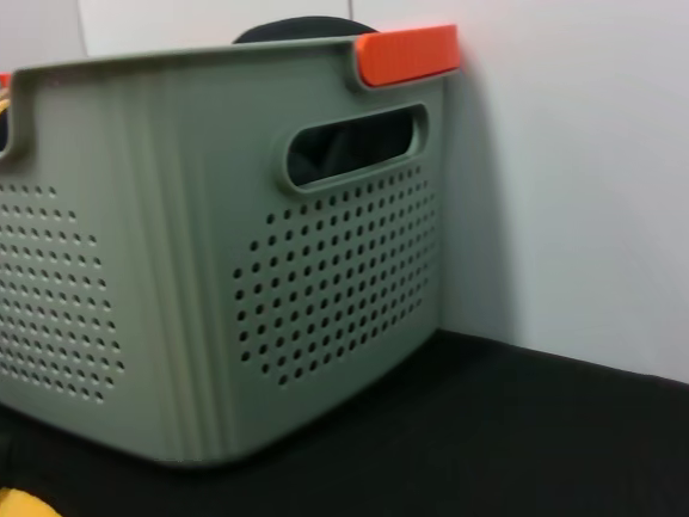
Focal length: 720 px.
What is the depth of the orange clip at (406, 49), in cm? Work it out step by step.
Physical span ~ 2.7 cm
Edge pixels: (404, 30), (411, 80)
Span in pixels = sqrt((411 - 404)**2 + (80 - 30)**2) = 50 px
Depth = focal length * physical span / span in pixels = 720 * 2.7 / 50 = 38.9 cm
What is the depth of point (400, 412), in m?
0.449
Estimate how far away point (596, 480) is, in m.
0.366
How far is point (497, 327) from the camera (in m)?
0.540
